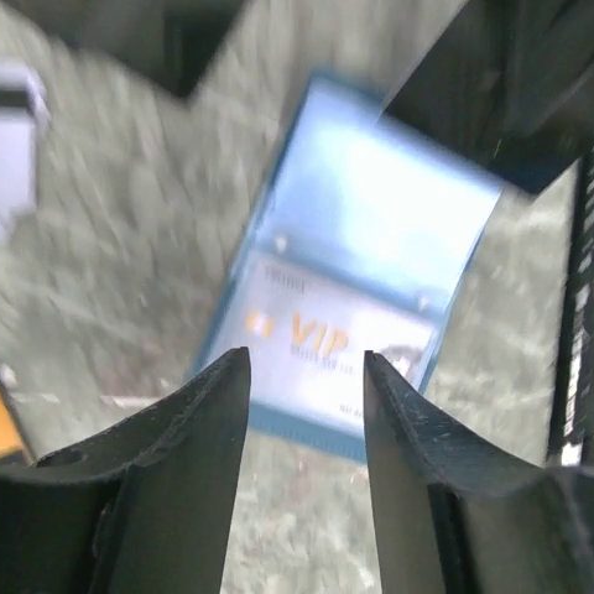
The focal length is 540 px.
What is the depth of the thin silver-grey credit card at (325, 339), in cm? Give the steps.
Real span: about 6.1 cm
Edges: (293, 415), (347, 288)
Span in the image = sqrt((347 - 293)^2 + (415 - 288)^2) = 138 px
Distance from the camera = focal length * real span / span in the image = 540 * 6.1 / 138 = 23.9 cm
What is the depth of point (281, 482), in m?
0.243
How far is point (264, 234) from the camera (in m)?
0.228
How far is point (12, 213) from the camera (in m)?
0.208
